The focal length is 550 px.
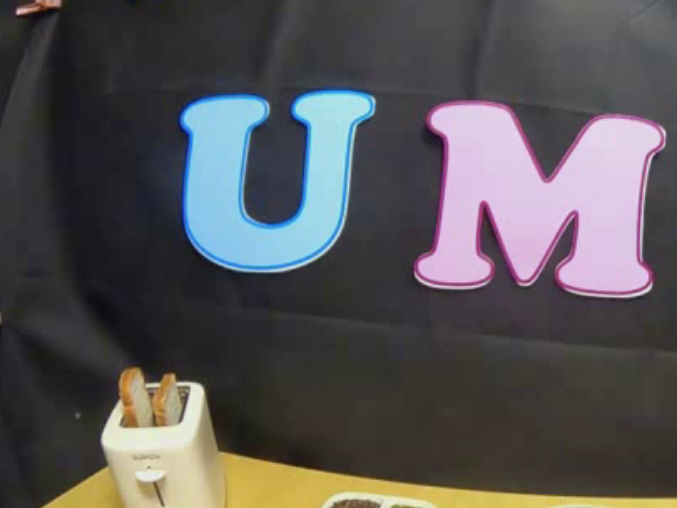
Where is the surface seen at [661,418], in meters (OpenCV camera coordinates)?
(0.473, 0.289, 0.684)

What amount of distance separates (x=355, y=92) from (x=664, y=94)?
0.458 metres

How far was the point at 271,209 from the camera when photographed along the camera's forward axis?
82.6 centimetres

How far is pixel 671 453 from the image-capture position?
0.680 m

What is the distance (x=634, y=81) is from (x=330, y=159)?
464mm

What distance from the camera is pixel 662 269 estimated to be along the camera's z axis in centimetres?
68.1

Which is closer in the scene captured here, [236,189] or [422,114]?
[422,114]

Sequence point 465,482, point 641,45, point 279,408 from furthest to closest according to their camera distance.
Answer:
point 279,408, point 465,482, point 641,45

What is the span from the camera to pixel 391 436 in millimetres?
795

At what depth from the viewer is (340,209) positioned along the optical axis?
797 millimetres

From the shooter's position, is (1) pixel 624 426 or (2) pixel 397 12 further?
(2) pixel 397 12

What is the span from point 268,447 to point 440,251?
45.8 centimetres

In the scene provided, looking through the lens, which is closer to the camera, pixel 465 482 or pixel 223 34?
pixel 465 482

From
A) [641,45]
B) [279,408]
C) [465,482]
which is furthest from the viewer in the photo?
[279,408]

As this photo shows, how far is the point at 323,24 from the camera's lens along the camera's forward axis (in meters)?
0.806

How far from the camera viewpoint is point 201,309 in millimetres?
868

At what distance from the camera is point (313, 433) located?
83.0 cm

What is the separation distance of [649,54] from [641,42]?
26 millimetres

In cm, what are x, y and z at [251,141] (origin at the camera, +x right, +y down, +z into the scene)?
(-14.6, -19.5, 83.3)

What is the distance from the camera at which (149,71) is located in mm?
888

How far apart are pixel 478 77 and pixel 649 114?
0.849ft

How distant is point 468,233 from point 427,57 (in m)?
0.309

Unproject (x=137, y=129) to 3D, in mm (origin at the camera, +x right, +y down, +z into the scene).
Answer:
(-372, -244, 891)
